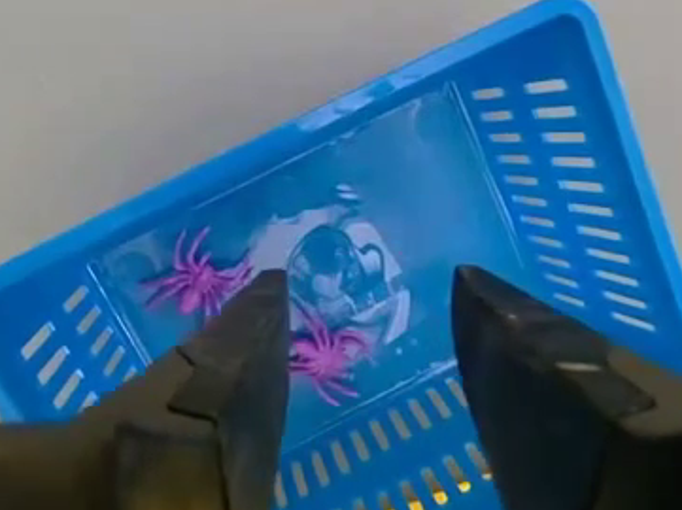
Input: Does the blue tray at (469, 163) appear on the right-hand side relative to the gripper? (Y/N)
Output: Y
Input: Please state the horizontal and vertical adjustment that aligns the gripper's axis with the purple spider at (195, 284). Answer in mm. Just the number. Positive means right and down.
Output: -44, 33
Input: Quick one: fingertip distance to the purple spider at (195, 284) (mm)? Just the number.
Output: 88
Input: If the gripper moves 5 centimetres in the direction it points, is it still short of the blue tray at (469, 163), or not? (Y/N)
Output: Y
